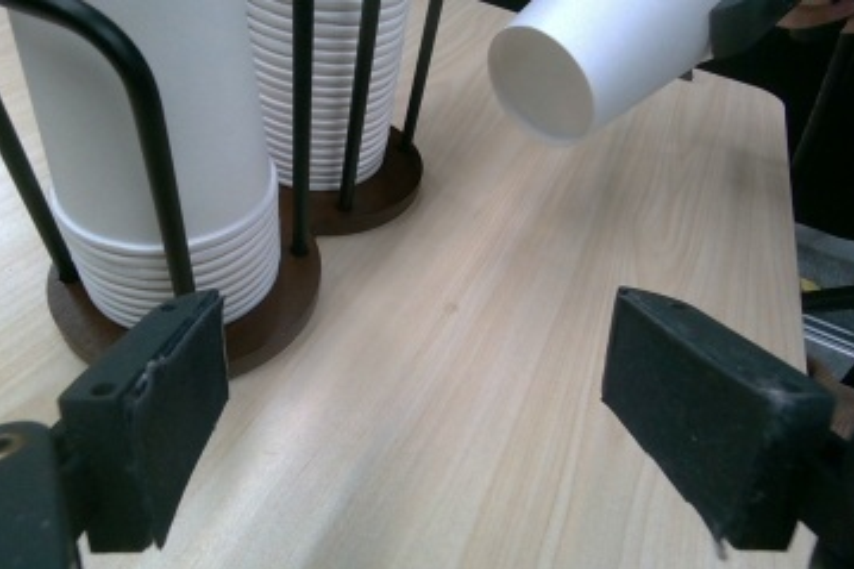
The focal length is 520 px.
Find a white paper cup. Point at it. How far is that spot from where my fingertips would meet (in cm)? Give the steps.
Where the fingertips would meet: at (411, 320), depth ≈ 11.4 cm
White paper cup: at (586, 55), depth ≈ 18.2 cm
Forward = object depth - fingertip depth = 18.2 - 11.4 = 6.8 cm
Right of the fingertips ≈ 6.8 cm
Down from the fingertips ≈ -8.9 cm
Straight-line distance = √(forward² + right² + down²) = √(6.8² + 6.8² + (-8.9)²) = 13.1 cm
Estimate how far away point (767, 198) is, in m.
0.327
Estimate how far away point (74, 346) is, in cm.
18.4
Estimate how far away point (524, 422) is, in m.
0.194
